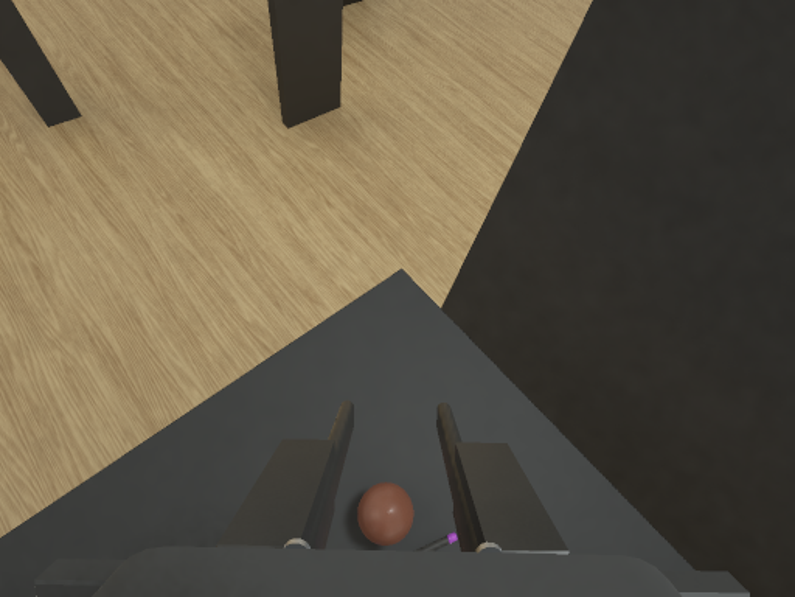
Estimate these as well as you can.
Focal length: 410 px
Measured only along the gripper's pointing direction, how far away from the fingertips is the ball, in centimeters? No need to be exact. Don't use digits.
seventeen centimetres
Find the gripper displacement, left-right and up-down in the camera view, that aligns it with the ball. I need it in centimeters. No need to be exact. Don't use digits.
left by one centimetre; down by sixteen centimetres
Does the hand have to go higher or lower in its camera image to point at the spot at pixel x=637, y=154?
up
Relative to the gripper, where exactly is the spot at pixel x=89, y=513: left/right, above/below, ahead/behind, in centimeters? No need to be exact. Don't use digits.
left by twenty-eight centimetres; down by seventeen centimetres; forward by nineteen centimetres
distance from fingertips to the spot at pixel x=791, y=216, in centimeters? No need to be exact. Don't use digits.
forty-four centimetres
